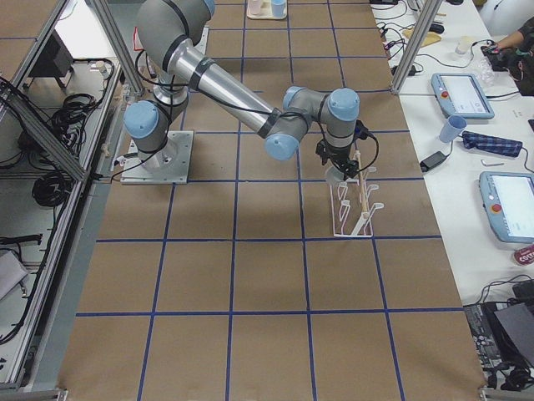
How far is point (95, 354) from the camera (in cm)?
88.9
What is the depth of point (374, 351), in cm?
88.9
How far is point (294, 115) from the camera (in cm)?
75.7
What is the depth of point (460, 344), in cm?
89.4
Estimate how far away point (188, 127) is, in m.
1.313
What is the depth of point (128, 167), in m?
1.195
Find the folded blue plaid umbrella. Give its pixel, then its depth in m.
(484, 142), 1.309 m
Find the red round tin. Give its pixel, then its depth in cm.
(523, 256), 105.2 cm
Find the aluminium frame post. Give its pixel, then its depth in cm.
(425, 19), 111.3 cm
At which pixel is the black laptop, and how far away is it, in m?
(513, 322), 0.883 m
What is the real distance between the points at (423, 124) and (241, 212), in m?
0.946
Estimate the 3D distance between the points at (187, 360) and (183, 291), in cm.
19.5
